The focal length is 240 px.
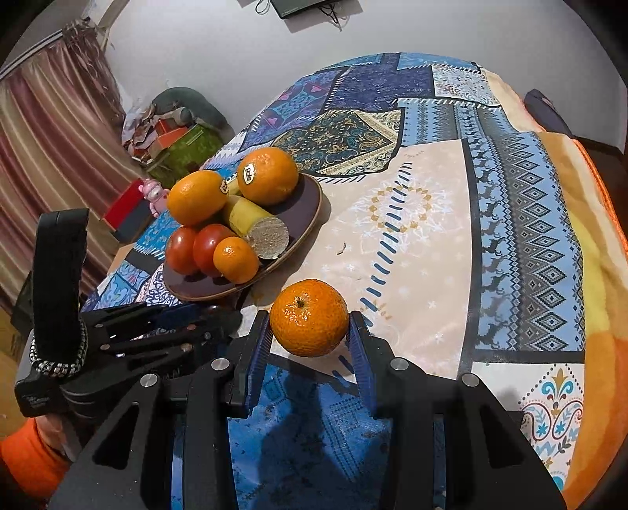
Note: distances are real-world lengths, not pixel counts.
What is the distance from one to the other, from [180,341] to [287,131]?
39.7 cm

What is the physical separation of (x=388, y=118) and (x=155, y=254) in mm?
418

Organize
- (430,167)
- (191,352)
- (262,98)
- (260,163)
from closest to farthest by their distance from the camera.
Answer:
(191,352) → (430,167) → (260,163) → (262,98)

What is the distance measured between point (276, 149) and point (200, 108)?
1546 mm

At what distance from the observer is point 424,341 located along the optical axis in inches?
4.74

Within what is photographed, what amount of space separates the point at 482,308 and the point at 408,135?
279mm

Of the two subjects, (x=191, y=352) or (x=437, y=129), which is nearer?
(x=191, y=352)

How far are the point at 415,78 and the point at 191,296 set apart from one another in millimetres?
515

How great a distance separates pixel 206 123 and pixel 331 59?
0.928 m

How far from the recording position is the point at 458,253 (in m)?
0.142

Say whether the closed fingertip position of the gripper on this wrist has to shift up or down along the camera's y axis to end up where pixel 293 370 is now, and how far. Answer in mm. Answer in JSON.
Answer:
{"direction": "down", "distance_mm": 31}

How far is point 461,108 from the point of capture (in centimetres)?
27.5

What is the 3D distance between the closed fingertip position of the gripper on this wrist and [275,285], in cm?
7.0

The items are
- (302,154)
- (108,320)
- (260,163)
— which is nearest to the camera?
(108,320)

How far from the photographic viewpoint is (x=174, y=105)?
4.026 ft

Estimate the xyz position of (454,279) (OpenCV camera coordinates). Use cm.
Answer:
(9.4, 1.2, 13.4)

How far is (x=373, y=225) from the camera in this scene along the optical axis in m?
0.190

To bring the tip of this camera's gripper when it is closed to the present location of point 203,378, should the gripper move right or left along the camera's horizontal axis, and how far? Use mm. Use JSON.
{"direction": "left", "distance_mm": 35}

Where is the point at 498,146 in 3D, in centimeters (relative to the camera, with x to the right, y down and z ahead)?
(17.6, -10.4, 15.2)

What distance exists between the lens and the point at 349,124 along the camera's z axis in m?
0.338

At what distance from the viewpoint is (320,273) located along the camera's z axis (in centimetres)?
18.1

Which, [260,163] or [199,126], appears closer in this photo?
[260,163]

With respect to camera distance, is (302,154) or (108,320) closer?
(108,320)

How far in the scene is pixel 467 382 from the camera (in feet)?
0.199

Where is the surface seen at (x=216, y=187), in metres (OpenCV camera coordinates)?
(-0.085, -0.068, 0.209)

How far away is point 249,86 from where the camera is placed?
1219 mm

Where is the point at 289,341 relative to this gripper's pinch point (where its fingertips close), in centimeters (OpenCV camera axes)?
(-0.9, -0.1, -2.7)
